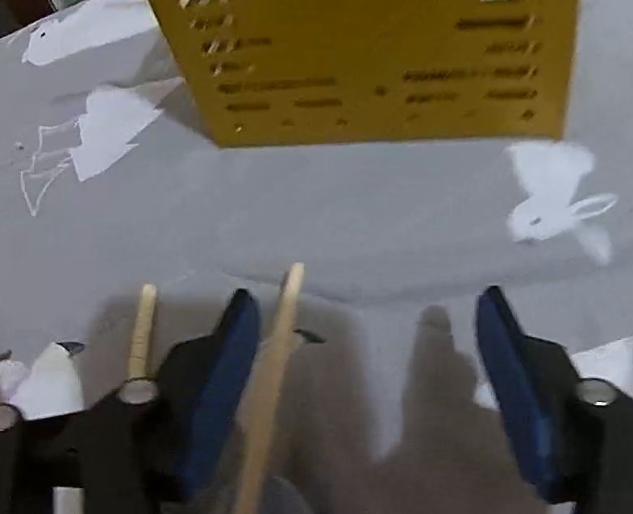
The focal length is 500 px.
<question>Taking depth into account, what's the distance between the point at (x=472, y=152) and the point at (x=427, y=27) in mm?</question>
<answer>Somewhere around 56 millimeters.</answer>
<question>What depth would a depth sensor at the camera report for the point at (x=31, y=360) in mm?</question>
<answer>About 182 millimeters.</answer>
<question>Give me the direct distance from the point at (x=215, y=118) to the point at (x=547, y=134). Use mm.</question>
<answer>About 138 millimeters apart.</answer>
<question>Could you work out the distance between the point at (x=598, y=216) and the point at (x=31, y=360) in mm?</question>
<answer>About 228 millimeters, straight-line.</answer>
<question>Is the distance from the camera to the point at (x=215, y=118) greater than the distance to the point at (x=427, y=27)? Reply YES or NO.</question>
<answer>YES.</answer>
